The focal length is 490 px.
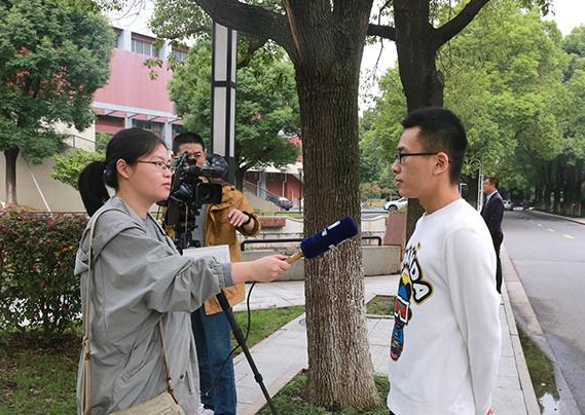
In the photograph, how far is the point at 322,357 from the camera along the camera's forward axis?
12.1ft

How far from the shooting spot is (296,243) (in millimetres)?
11781

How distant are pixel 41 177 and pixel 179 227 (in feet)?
89.4

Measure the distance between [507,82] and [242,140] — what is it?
1543 cm

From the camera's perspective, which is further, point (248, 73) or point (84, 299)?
point (248, 73)

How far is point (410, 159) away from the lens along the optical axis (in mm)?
1997

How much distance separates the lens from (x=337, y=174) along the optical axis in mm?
3594

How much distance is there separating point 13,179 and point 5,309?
2316 cm

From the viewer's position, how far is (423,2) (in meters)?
6.35

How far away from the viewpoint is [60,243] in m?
4.62

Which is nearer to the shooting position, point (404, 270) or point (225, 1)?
point (404, 270)

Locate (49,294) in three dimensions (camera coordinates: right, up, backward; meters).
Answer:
(-2.30, -0.82, -4.64)

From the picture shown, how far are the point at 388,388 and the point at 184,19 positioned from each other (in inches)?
274

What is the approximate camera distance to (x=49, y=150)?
24.2 meters

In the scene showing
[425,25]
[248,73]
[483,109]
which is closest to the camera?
[425,25]

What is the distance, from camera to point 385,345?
5853 mm

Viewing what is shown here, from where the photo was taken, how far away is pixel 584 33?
3632 cm

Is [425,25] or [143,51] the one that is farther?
[143,51]

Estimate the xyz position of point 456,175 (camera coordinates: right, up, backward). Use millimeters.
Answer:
(680, 134, -1997)

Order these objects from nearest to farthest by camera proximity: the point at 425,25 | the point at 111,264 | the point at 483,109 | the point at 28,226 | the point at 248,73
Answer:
the point at 111,264
the point at 28,226
the point at 425,25
the point at 483,109
the point at 248,73

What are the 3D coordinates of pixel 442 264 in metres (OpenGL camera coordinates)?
(0.55, -0.21, -1.79)

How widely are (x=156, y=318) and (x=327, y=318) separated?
198 cm

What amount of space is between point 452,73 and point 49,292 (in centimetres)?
821
